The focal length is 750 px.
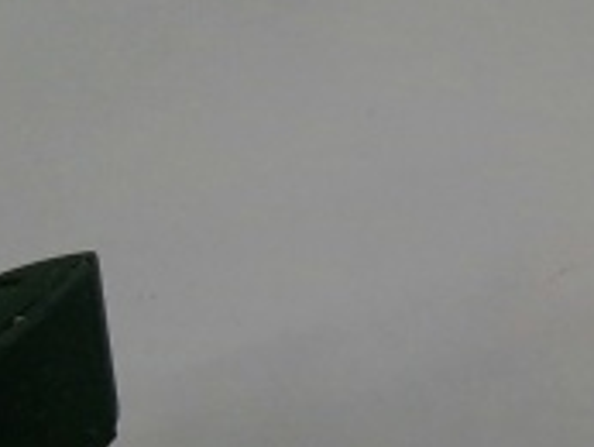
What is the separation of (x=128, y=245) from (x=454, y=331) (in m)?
0.086

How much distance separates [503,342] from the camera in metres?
0.179

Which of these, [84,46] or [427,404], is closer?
[427,404]

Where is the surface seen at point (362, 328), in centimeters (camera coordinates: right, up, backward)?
(1.6, -2.6, -18.2)

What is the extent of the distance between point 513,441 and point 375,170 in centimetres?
8.9

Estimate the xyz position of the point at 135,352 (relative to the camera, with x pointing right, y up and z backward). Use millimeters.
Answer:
(-36, -30, -179)

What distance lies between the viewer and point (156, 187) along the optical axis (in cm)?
21.2

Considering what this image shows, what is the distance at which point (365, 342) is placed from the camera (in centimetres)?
18.0

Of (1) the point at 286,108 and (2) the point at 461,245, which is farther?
(1) the point at 286,108

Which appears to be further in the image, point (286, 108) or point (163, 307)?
point (286, 108)

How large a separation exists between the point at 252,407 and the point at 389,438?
32mm

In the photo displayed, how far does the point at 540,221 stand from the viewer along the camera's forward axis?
0.675 ft

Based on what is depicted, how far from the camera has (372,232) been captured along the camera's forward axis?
20.3 cm

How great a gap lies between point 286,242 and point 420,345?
1.80 inches

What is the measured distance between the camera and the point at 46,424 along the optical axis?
83mm

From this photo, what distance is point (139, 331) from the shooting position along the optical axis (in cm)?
18.2

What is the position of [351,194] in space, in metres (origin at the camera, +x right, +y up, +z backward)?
(0.016, 0.008, -0.211)

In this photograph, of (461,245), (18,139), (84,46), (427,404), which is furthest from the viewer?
(84,46)

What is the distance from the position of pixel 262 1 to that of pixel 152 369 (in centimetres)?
14.8

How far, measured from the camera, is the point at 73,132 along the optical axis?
0.226 meters

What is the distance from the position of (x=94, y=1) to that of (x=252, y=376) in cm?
15.4

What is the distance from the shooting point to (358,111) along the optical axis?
0.235 metres

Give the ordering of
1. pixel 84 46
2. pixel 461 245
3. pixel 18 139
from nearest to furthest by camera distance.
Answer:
pixel 461 245, pixel 18 139, pixel 84 46
